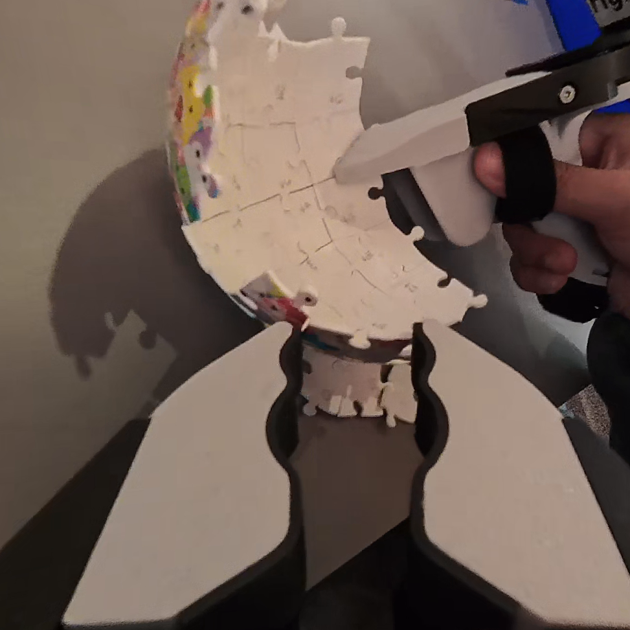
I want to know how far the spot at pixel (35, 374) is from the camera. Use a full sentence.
The camera is separated from the spot at pixel (35, 374) by 6.2 inches.
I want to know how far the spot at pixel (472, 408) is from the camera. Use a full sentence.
The camera is separated from the spot at pixel (472, 408) by 3.6 inches.
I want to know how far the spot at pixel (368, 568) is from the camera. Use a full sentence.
The camera is separated from the spot at pixel (368, 568) by 8.1 inches.
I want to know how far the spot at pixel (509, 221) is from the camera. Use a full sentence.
The camera is separated from the spot at pixel (509, 221) by 8.7 inches.
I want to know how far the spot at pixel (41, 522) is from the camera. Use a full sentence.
The camera is separated from the spot at pixel (41, 522) by 3.0 inches.
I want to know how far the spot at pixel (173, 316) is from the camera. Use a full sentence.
The camera is separated from the spot at pixel (173, 316) by 7.3 inches.
